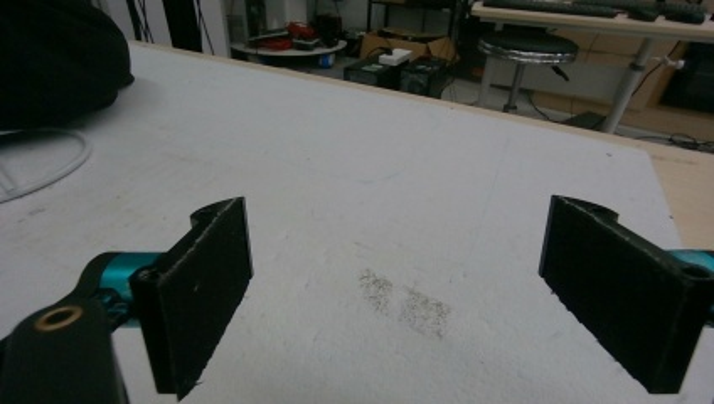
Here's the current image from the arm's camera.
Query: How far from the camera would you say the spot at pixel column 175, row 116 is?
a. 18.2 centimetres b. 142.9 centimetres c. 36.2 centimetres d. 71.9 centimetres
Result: c. 36.2 centimetres
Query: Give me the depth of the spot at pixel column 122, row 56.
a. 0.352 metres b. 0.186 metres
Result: a. 0.352 metres
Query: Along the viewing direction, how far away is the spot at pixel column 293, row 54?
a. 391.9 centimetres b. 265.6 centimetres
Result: b. 265.6 centimetres
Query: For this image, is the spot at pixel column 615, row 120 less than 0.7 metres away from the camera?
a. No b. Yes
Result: a. No
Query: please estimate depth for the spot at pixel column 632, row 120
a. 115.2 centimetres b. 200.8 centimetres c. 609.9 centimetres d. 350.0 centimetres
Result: b. 200.8 centimetres
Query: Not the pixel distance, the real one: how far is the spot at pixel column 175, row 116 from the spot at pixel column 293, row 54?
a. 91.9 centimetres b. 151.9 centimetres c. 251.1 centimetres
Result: c. 251.1 centimetres
